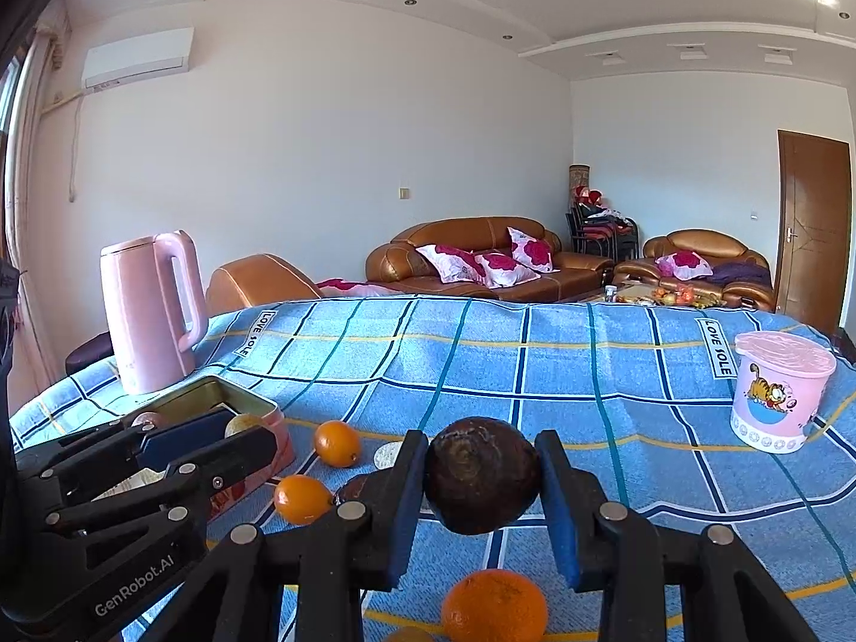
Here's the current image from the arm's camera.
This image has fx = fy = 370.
Width of the dark round fruit please. Use metres. Answer in JSON.
Answer: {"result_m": 0.035}
Please report the distance between the lens and the dark round fruit. Use metres. Answer in JSON.
Answer: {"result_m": 0.099}
Could you figure out which of the counter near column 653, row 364 and the largest orange is farther away? Answer in JSON.
Answer: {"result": "counter"}
